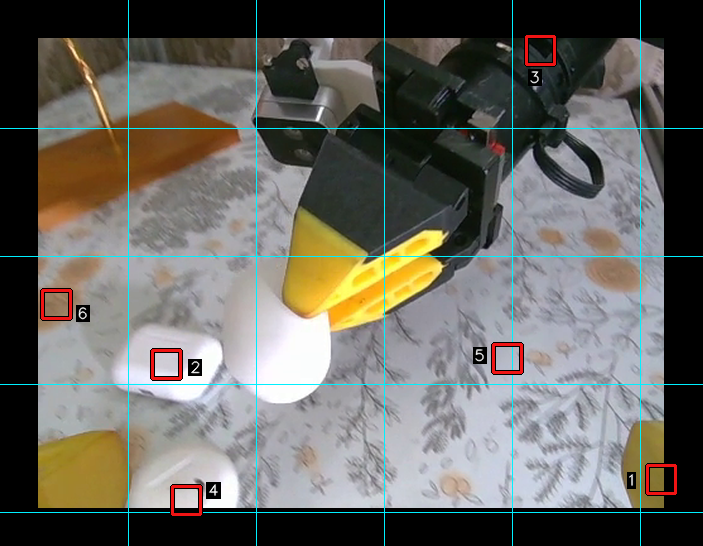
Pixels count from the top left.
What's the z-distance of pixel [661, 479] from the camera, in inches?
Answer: 3.1 inches
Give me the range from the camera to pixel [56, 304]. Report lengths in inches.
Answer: 13.6 inches
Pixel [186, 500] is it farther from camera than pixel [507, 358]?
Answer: No
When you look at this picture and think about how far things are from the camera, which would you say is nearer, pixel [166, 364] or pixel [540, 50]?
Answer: Pixel [540, 50]
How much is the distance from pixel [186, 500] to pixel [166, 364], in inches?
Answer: 3.3 inches
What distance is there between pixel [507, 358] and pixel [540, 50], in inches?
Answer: 6.7 inches
